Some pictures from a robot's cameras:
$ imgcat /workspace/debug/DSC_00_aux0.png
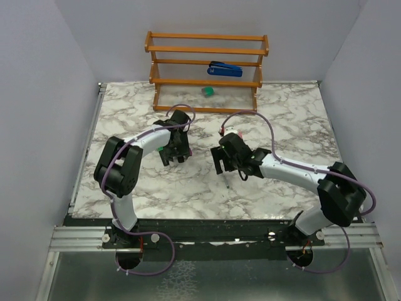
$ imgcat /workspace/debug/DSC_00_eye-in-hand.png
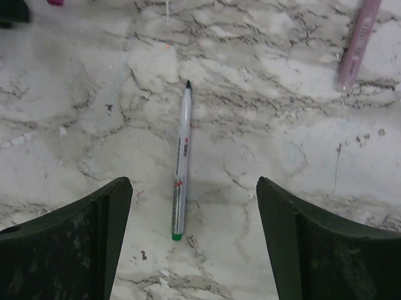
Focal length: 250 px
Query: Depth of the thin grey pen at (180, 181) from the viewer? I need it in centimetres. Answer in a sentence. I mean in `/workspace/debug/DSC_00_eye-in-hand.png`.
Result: The camera's distance to the thin grey pen at (180, 181) comes out to 20.4 centimetres.
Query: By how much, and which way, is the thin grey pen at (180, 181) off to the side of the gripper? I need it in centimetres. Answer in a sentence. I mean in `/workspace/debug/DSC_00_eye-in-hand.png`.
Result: The left-right offset of the thin grey pen at (180, 181) with respect to the end effector is 1.2 centimetres left.
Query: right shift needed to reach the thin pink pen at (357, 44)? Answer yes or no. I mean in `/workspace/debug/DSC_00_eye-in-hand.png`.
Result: yes
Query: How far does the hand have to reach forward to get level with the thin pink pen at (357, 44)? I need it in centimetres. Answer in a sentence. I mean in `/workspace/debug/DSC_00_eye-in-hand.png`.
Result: Ignoring sideways offset, the thin pink pen at (357, 44) is ahead of the fingertips along the gripper's pointing direction by 9.5 centimetres.
